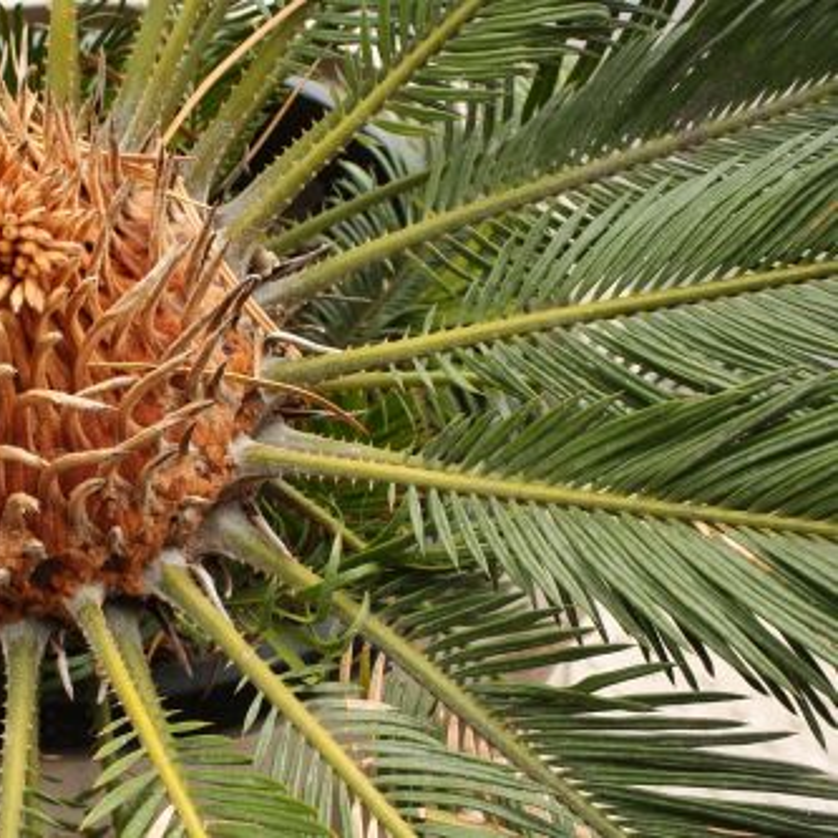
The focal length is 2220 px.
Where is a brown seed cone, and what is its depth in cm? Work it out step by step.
Location: (18, 361)
Edges: (8, 617), (28, 94)
Apparent size = √((28 − 8)² + (617 − 94)²) = 523 px
Physical size ≈ 30.4 cm
Distance = focal length × physical size ÷ apparent size = 2220 × 30.4 ÷ 523 = 129.0 cm
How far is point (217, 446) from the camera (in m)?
1.338
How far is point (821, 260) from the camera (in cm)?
129.4
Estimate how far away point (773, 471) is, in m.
1.173
